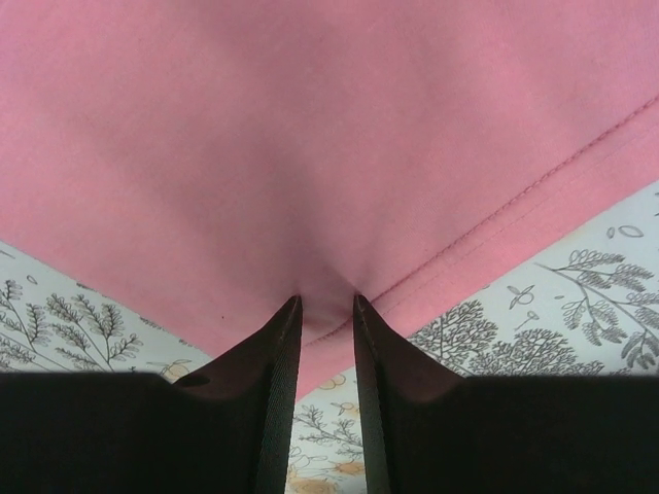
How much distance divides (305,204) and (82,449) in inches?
3.84

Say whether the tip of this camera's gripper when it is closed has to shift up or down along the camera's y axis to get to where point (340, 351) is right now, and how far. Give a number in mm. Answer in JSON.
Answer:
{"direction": "down", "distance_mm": 23}

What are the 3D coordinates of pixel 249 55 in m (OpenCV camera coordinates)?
(-0.019, -0.047, 0.097)

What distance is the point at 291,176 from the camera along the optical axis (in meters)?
0.12

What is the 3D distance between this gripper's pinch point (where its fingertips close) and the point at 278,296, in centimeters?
1.8

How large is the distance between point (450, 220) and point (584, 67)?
2.03 inches

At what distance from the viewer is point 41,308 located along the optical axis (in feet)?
0.51

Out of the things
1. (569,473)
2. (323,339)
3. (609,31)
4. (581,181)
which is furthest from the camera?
(323,339)

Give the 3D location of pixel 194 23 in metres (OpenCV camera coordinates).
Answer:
(-0.031, -0.052, 0.092)

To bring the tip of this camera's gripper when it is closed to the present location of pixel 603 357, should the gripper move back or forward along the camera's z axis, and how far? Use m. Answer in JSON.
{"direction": "forward", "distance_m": 0.022}

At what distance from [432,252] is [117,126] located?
0.330 feet

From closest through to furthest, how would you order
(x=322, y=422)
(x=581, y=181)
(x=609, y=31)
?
1. (x=609, y=31)
2. (x=581, y=181)
3. (x=322, y=422)

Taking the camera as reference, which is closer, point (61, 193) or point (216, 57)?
point (216, 57)

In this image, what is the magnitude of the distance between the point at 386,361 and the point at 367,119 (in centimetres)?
6.1

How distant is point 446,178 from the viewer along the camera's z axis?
0.381ft

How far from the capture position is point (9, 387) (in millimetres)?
33

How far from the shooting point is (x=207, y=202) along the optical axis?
123 mm

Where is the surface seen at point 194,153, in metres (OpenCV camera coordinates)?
(-0.038, -0.027, 0.112)

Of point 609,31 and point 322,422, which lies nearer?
point 609,31

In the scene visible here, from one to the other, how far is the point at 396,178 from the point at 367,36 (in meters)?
0.04

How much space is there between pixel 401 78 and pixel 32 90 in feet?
0.30

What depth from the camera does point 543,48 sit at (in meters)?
0.10

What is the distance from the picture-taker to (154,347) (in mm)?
169

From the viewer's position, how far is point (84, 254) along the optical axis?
13.7cm

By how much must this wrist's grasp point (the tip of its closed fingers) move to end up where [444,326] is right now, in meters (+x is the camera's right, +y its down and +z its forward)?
(0.046, 0.010, 0.010)

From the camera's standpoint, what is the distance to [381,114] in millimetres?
105
